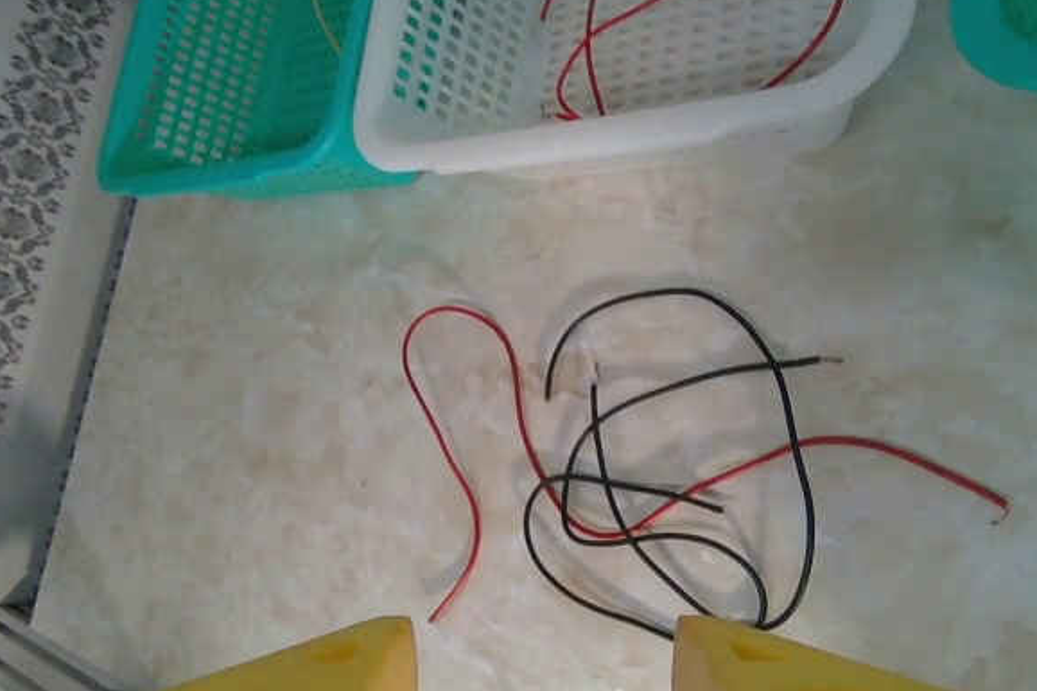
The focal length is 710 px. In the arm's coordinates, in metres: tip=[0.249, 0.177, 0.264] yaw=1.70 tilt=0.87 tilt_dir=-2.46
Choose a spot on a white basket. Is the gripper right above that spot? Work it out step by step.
White basket: pixel (461, 67)
Spot straight below the gripper: (853, 593)
Offset right in the image ~ -0.169 m
Offset up in the image ~ 0.294 m
Image right, in the arm's axes = (cos(yaw), sin(yaw)) = (cos(1.70), sin(1.70)) = (-0.129, 0.992)
Image up, in the arm's axes = (-sin(yaw), cos(yaw)) = (-0.992, -0.129)
Move = offset right * image right + offset up * image up = -0.169 * (-0.129, 0.992) + 0.294 * (-0.992, -0.129) = (-0.270, -0.206) m
Target = tip + move = (0.249, 0.177) + (-0.270, -0.206) = (-0.021, -0.029) m
Distance to move = sqrt((-0.270)**2 + (-0.206)**2) = 0.340 m
Lined up (within 0.02 m)? 0.340 >= 0.02, so no
